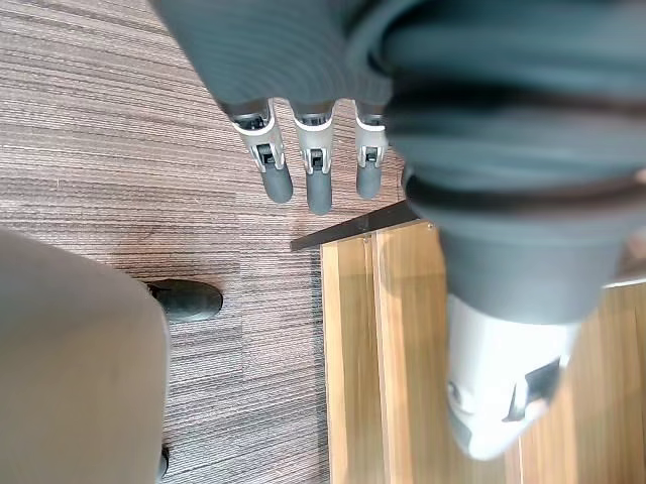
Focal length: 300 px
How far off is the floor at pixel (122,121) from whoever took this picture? 49.2 centimeters
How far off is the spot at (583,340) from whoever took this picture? 23.6 centimeters
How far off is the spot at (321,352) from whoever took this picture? 62.6 centimeters
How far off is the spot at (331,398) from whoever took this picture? 53.0 centimeters
